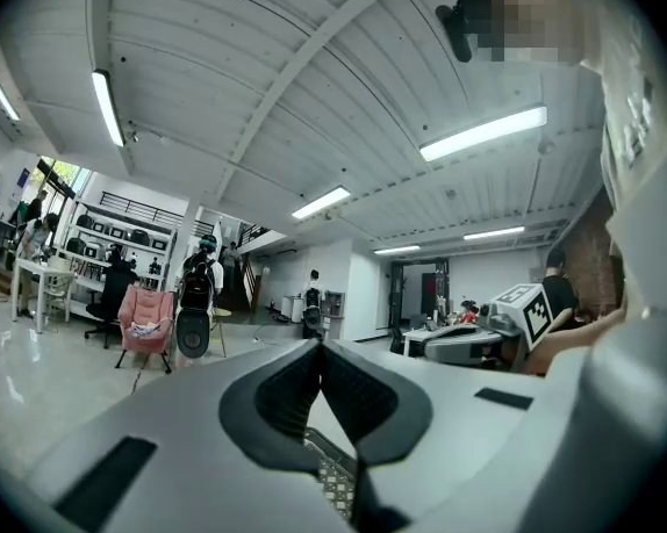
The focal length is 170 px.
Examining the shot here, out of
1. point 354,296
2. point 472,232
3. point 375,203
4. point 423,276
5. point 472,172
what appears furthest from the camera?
point 423,276

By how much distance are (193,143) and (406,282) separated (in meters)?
5.97

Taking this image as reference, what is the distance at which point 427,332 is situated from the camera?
2.43 m

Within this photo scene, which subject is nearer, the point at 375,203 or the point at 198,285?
the point at 198,285

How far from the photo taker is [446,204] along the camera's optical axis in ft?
9.02

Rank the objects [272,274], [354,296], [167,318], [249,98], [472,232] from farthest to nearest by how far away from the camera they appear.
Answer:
[272,274] > [354,296] > [472,232] > [167,318] > [249,98]

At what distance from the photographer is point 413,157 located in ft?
6.09

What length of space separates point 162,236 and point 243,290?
12.857 feet

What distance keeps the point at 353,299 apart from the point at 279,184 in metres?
3.18

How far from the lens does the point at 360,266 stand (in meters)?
4.64

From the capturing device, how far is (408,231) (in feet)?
13.29

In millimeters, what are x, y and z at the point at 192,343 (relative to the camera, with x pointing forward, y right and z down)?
(1323, -1337, 765)

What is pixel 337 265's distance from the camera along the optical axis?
15.119 ft

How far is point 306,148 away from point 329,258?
318.6cm

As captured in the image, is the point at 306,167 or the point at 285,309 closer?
the point at 306,167

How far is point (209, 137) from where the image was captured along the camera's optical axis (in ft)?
5.18

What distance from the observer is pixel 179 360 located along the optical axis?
1.28m

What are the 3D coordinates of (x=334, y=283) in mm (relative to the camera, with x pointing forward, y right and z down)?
(4575, 17, 458)

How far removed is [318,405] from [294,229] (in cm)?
373.3

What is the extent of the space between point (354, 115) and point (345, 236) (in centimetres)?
326.0

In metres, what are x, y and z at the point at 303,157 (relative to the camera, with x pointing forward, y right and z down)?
(2.030, -0.373, -1.434)

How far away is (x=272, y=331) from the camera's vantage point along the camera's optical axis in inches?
151.28

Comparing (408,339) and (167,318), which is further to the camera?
(408,339)
